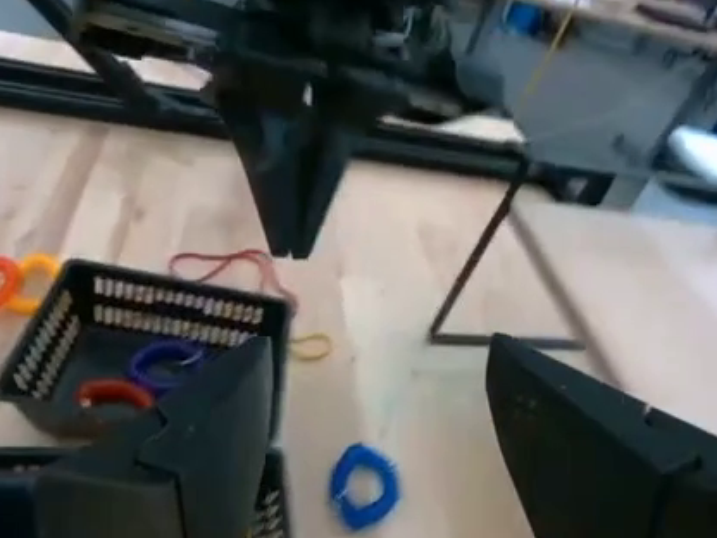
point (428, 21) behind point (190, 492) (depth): 6.6 inches
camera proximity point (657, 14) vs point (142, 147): Point (142, 147)
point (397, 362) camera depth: 17.6 inches
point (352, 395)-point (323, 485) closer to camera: Point (323, 485)
